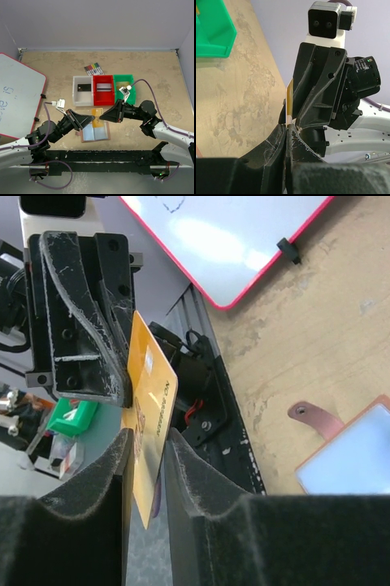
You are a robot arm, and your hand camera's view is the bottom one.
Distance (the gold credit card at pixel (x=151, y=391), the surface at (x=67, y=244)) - 12.3 cm
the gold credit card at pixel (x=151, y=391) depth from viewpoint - 14.0 cm
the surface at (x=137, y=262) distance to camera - 24.4 cm
